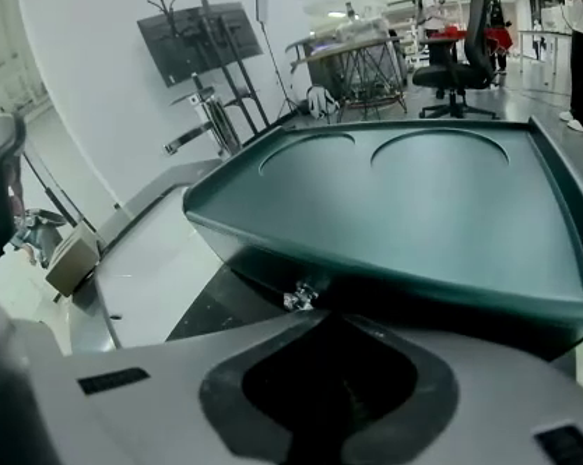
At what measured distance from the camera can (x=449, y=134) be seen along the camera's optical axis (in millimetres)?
108

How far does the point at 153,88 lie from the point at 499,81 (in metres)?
4.119

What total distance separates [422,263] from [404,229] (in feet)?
0.060

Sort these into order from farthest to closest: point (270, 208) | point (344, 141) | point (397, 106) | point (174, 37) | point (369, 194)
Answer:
point (397, 106) > point (174, 37) > point (344, 141) > point (270, 208) > point (369, 194)

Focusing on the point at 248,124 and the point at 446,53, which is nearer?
the point at 446,53

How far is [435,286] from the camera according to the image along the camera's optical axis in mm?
59

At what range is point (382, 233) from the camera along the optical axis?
3.24 inches

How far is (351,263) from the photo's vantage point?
80mm

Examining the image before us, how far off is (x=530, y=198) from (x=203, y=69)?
2.331 meters

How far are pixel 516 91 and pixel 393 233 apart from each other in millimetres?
3179

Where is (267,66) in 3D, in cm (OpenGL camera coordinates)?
(-40.2, 212.7, -229.6)

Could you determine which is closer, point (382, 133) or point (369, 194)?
point (369, 194)

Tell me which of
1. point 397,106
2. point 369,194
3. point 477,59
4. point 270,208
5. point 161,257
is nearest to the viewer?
point 369,194

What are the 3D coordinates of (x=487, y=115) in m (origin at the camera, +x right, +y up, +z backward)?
(1.524, 0.921, -1.067)

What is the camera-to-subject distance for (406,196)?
0.297ft

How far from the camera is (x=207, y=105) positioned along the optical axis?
0.364 meters

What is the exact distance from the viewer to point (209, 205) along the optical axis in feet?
0.548

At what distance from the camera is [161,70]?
1.400m

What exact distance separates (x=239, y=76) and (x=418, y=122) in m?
2.556

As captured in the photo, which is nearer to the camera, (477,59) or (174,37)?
(477,59)

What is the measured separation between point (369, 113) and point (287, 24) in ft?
7.084

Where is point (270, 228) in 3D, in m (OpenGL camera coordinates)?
(-0.011, 0.002, -0.116)

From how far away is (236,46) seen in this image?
1.710 meters
